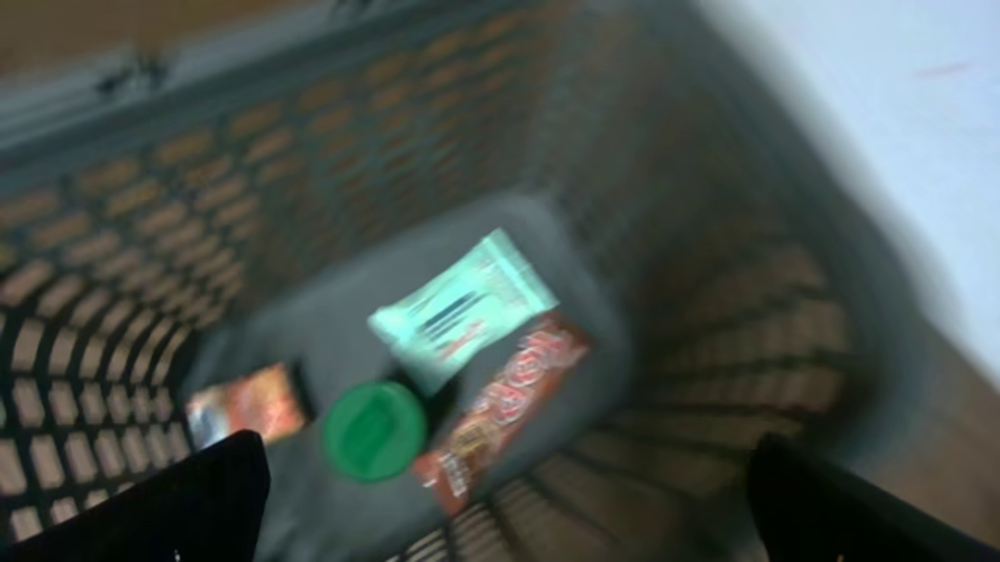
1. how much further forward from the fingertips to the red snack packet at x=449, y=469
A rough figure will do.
22cm
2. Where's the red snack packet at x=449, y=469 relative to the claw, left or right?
left
